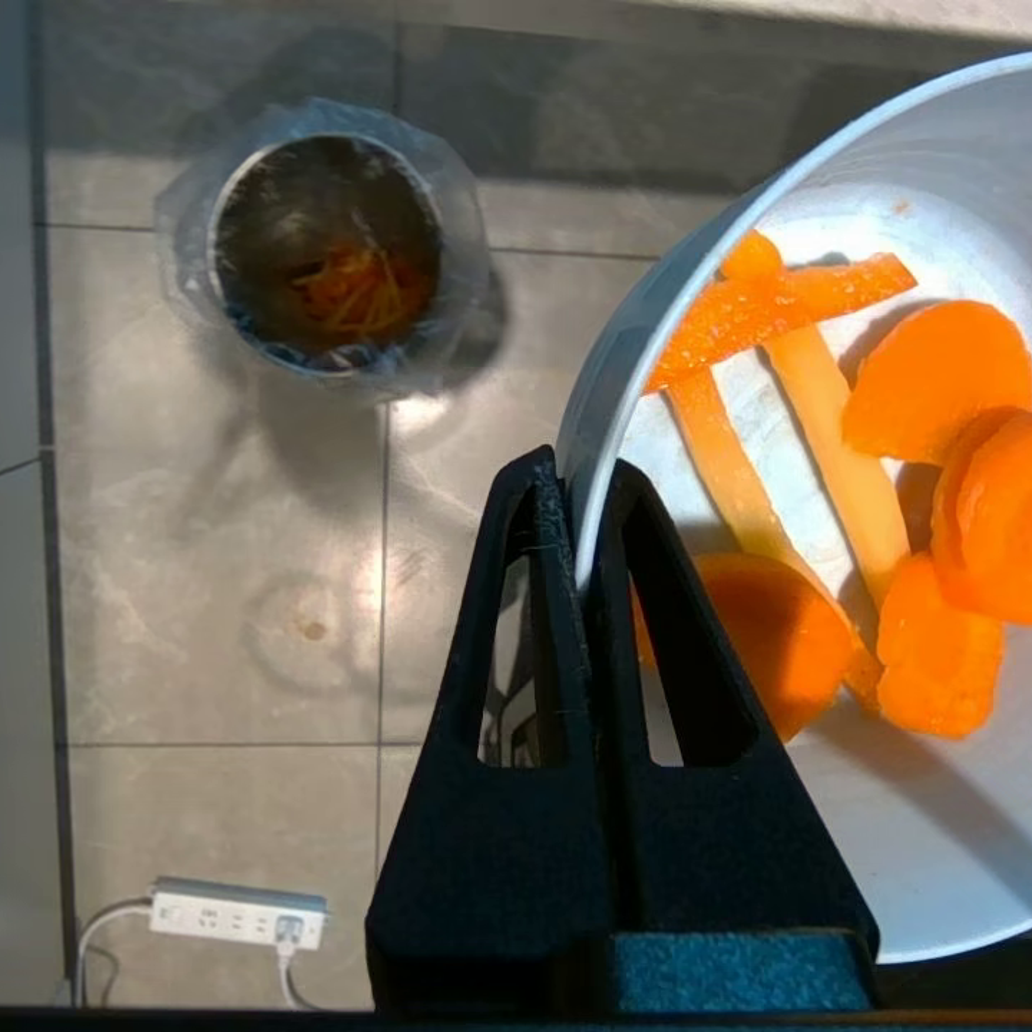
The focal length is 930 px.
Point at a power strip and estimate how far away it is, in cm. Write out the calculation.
Pixel: (198, 908)
Endpoints: (152, 903), (324, 924)
Size in pixels = sqrt((324 - 152)**2 + (924 - 903)**2) = 173 px
Actual size ~ 21.0 cm
Distance = focal length * actual size / size in pixels = 930 * 21.0 / 173 = 112.9 cm
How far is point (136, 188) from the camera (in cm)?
97.3
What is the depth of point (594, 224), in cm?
104.5
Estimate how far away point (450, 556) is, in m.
1.10
